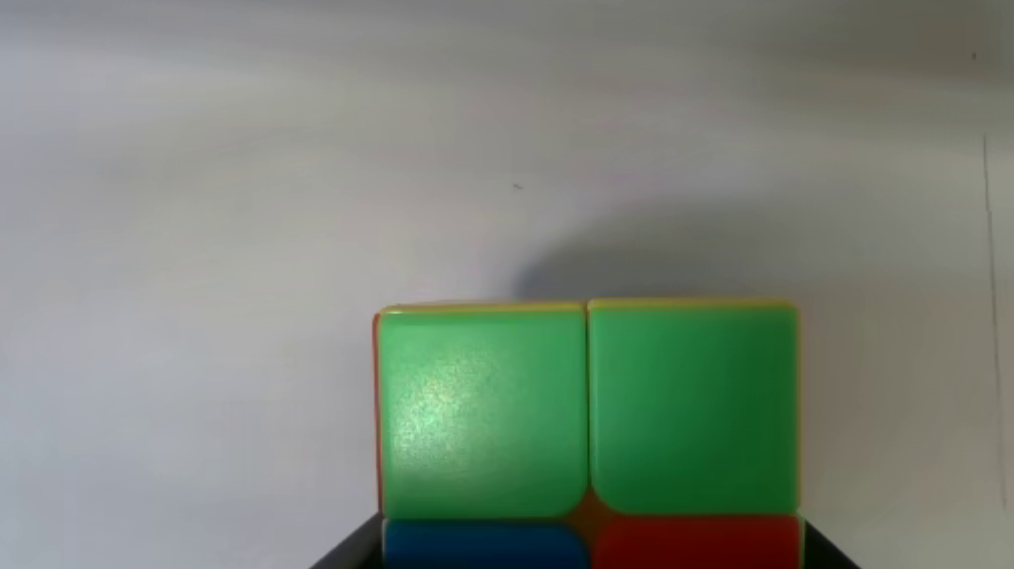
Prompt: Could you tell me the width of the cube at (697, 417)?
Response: 0.027 m

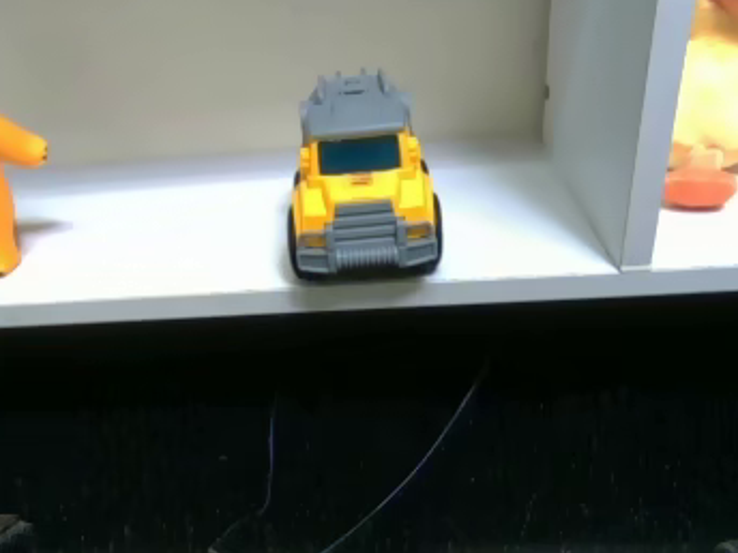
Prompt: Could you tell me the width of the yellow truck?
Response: 0.053 m

